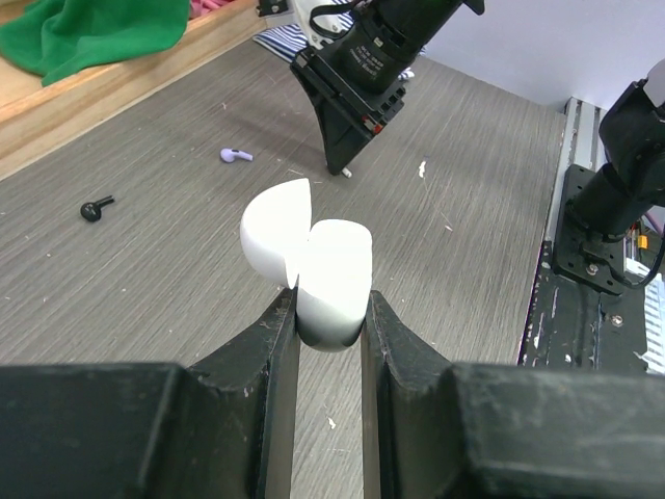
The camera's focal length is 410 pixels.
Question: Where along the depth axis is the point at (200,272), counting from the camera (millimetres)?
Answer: Looks like 336 millimetres.

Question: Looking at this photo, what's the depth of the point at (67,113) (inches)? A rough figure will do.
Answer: Depth: 15 inches.

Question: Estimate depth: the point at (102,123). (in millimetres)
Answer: I'd estimate 427 millimetres.

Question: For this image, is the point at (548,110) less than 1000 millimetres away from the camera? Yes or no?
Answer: Yes.

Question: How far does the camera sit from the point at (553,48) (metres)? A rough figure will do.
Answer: It's 0.64 metres away.

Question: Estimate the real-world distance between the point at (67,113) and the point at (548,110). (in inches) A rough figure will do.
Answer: That's roughly 25 inches.

